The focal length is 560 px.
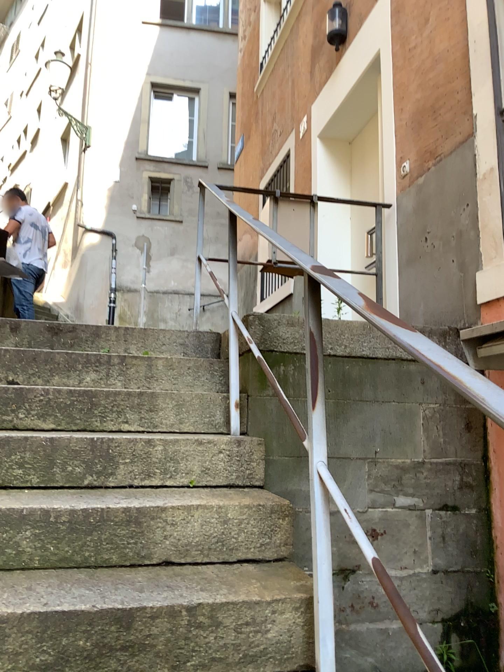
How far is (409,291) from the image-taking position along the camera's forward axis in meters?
3.29

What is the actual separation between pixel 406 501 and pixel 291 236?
180 centimetres

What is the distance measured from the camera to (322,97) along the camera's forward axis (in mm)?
4672

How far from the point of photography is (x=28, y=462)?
1787 millimetres

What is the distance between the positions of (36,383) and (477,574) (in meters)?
2.03

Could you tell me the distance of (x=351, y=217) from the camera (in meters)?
4.99

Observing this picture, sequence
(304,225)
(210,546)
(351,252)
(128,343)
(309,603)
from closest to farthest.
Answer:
(309,603), (210,546), (128,343), (304,225), (351,252)

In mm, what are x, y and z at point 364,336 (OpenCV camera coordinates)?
(486, 8, 2424)

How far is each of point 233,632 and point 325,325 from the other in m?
1.41

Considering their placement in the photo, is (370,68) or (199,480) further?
(370,68)

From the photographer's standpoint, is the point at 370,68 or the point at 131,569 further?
the point at 370,68

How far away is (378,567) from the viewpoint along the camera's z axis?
0.88m

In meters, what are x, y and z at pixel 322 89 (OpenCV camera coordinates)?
(0.59, -2.07, 4.70)

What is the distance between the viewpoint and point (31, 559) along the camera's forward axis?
1.45m

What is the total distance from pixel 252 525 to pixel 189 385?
3.04 feet

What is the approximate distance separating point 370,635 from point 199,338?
1.52 m

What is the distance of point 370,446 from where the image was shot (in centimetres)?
239

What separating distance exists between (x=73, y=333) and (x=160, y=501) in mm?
1342

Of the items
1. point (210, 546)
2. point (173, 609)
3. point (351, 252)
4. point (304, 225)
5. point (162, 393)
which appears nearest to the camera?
point (173, 609)

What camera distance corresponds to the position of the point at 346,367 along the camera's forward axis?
7.94 ft

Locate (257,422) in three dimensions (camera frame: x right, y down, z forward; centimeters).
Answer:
(2, 36, 229)

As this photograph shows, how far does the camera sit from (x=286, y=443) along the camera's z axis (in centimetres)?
232

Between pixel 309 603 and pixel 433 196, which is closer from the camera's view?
pixel 309 603
